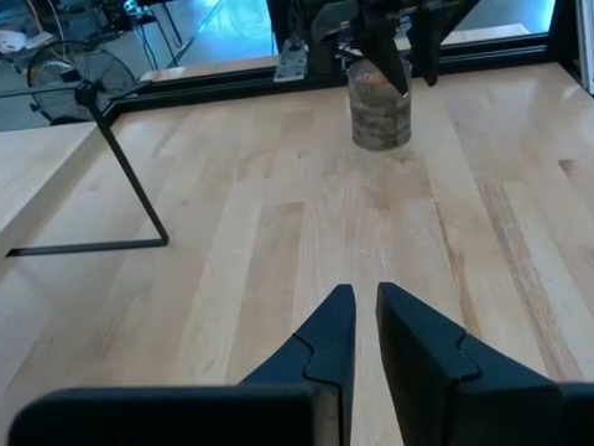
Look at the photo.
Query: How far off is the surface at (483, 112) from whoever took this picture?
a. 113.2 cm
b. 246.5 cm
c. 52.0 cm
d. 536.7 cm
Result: c. 52.0 cm
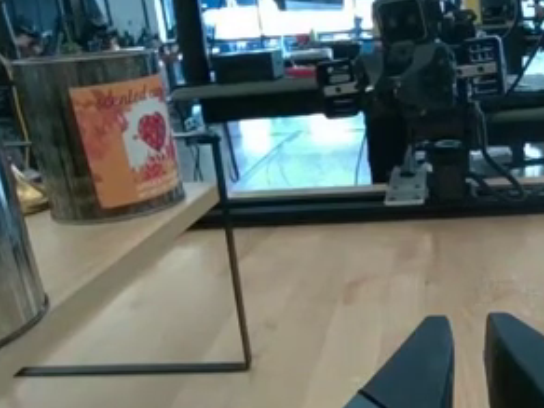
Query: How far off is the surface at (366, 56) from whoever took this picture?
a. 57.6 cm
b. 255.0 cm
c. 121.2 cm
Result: a. 57.6 cm
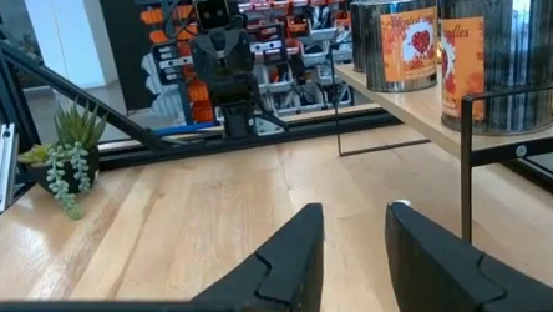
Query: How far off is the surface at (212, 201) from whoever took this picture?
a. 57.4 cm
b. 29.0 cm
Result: a. 57.4 cm
